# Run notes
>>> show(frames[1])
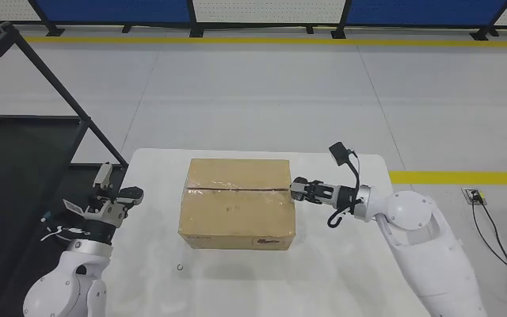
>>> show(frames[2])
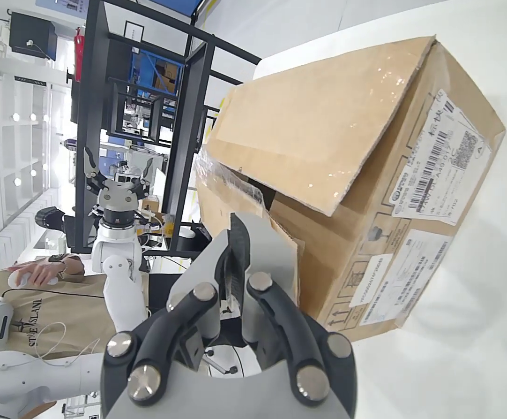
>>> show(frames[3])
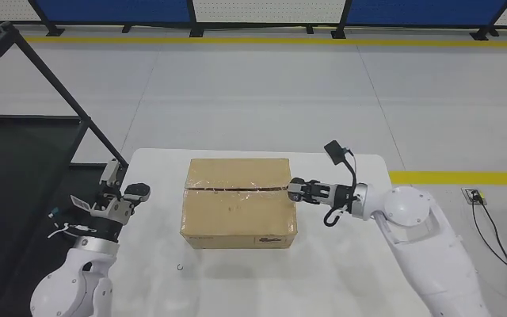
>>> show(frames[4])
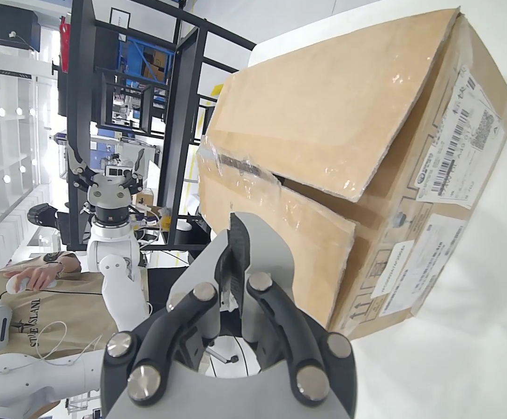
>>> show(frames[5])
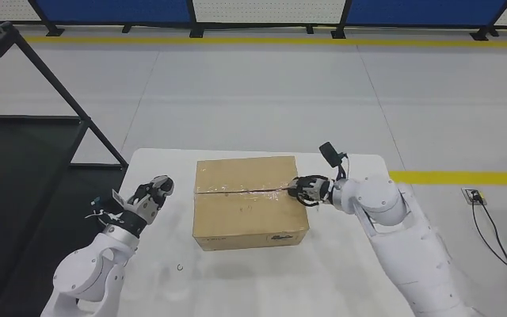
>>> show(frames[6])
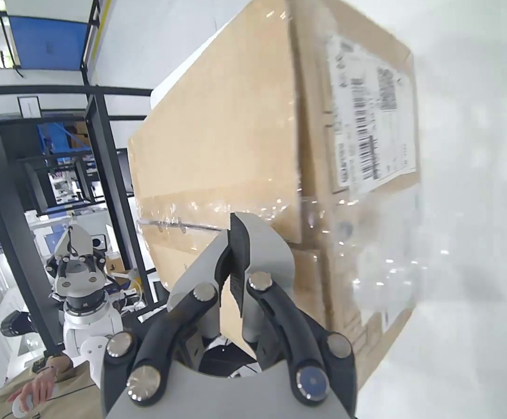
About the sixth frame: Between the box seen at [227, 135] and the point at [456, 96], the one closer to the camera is the box seen at [227, 135].
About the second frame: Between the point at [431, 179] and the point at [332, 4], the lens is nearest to the point at [431, 179].
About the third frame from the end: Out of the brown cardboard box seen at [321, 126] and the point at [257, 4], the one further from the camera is the point at [257, 4].
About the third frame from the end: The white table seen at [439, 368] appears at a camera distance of 24 cm.
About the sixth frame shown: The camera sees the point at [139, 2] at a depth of 187 cm.
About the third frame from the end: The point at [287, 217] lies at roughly 20 cm from the camera.
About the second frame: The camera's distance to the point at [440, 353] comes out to 24 cm.
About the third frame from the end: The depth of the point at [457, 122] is 15 cm.
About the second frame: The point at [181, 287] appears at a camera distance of 9 cm.
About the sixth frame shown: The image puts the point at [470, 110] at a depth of 17 cm.
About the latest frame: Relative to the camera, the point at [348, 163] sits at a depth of 12 cm.
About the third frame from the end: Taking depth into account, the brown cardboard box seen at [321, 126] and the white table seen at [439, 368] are 29 cm apart.
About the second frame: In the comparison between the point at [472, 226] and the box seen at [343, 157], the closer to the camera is the box seen at [343, 157].
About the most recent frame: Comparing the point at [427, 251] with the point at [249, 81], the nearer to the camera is the point at [249, 81].
